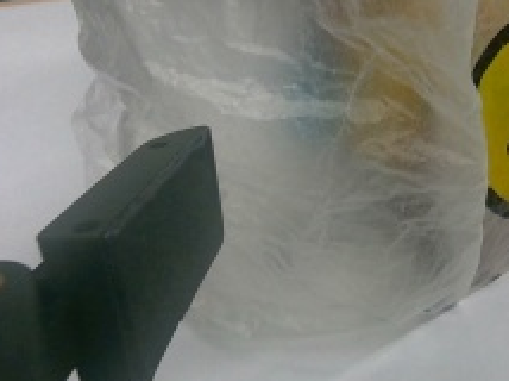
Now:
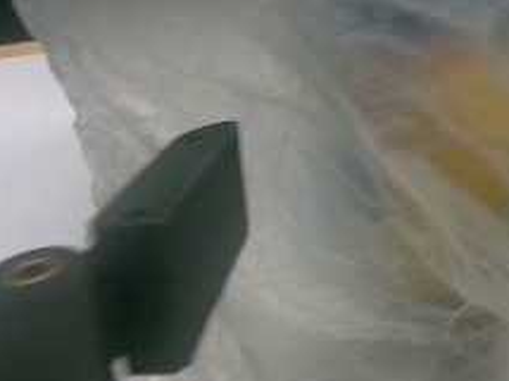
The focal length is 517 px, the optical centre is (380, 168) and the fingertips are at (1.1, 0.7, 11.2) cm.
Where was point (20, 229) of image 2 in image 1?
[11, 141]
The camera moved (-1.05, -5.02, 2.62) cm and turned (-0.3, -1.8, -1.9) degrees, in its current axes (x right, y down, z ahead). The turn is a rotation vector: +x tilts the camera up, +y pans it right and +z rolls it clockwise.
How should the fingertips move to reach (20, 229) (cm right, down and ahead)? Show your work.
In image 1: (11, 141)
Lens distortion: small
Without the rotation = (11, 141) rotated by (0.3, 1.8, 1.9) degrees = (36, 127)
Shift in y = 127 - 229 = -102 px
Pixels from centre = 127 - 168 = -41 px
Depth = (focal length × move down - pixels from centre × move ahead) / shift = (517 × (-5.02) - (-41) × 2.62) / (-102) = (-2595.34 - (-107.42)) / (-102) = -2487.92 / (-102) = 24.4 cm
Right of the camera ≈ -17.2 cm
Down from the camera ≈ 2.9 cm
Offset = (right, down, depth) - fingertips = (-17.2, 2.9, 24.4) - (1.1, 0.7, 11.2) = (-18.3, 2.2, 13.2) cm
Is that point where the fingertips would close? no
